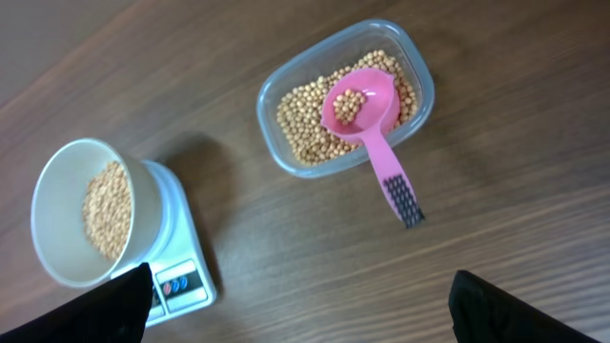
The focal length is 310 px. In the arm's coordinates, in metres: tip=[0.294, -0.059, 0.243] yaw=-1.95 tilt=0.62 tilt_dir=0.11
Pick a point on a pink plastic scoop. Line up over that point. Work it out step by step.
Pink plastic scoop: at (369, 81)
Spot straight below the gripper: (377, 228)
Error right in the picture ≈ -0.001 m
Error up in the picture ≈ 0.147 m
Picture right, in the arm's axes = (cos(yaw), sin(yaw)) = (cos(-1.95), sin(-1.95)) = (-0.370, -0.929)
Picture up, in the arm's axes = (-sin(yaw), cos(yaw)) = (0.929, -0.370)
Move = error right × picture right + error up × picture up = -0.001 × (-0.370, -0.929) + 0.147 × (0.929, -0.370) = (0.137, -0.053) m
Target = tip + move = (0.294, -0.059) + (0.137, -0.053) = (0.431, -0.112) m
Length of the move = √(0.137² + (-0.053)²) = 0.147 m
Lined up to begin with (within 0.02 m)? 0.147 ≥ 0.02, so no
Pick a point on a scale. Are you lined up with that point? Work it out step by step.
Scale: at (183, 285)
Spot straight below the gripper: (377, 228)
Error right in the picture ≈ -0.242 m
Error up in the picture ≈ -0.078 m
Picture right, in the arm's axes = (cos(yaw), sin(yaw)) = (cos(-1.95), sin(-1.95)) = (-0.370, -0.929)
Picture up, in the arm's axes = (-sin(yaw), cos(yaw)) = (0.929, -0.370)
Move = error right × picture right + error up × picture up = -0.242 × (-0.370, -0.929) + (-0.078) × (0.929, -0.370) = (0.017, 0.254) m
Target = tip + move = (0.294, -0.059) + (0.017, 0.254) = (0.311, 0.195) m
Length of the move = √(0.017² + 0.254²) = 0.255 m
Lined up (within 0.02 m)? 0.255 ≥ 0.02, so no
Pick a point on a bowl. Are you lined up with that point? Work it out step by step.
Bowl: at (74, 263)
Spot straight below the gripper: (377, 228)
Error right in the picture ≈ -0.359 m
Error up in the picture ≈ -0.049 m
Picture right, in the arm's axes = (cos(yaw), sin(yaw)) = (cos(-1.95), sin(-1.95)) = (-0.370, -0.929)
Picture up, in the arm's axes = (-sin(yaw), cos(yaw)) = (0.929, -0.370)
Move = error right × picture right + error up × picture up = -0.359 × (-0.370, -0.929) + (-0.049) × (0.929, -0.370) = (0.087, 0.352) m
Target = tip + move = (0.294, -0.059) + (0.087, 0.352) = (0.381, 0.293) m
Length of the move = √(0.087² + 0.352²) = 0.363 m
Lined up (within 0.02 m)? 0.363 ≥ 0.02, so no
